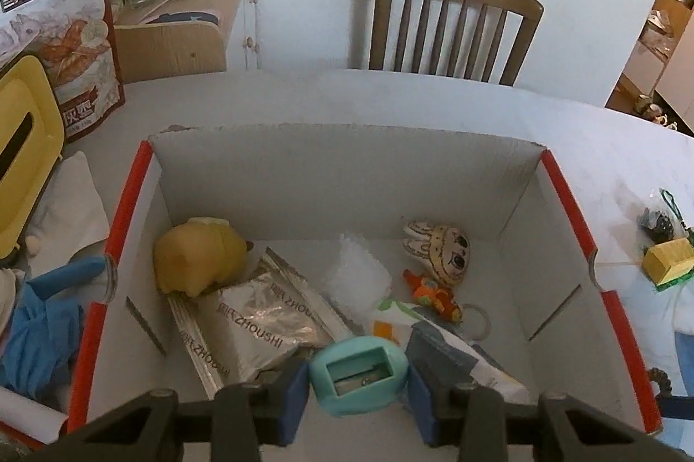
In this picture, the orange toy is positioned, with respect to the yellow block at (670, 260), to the left.
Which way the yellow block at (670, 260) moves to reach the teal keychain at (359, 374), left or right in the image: left.
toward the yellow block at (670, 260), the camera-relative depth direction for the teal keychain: farther
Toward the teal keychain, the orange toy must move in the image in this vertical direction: down.
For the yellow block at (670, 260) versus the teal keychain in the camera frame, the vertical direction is up.
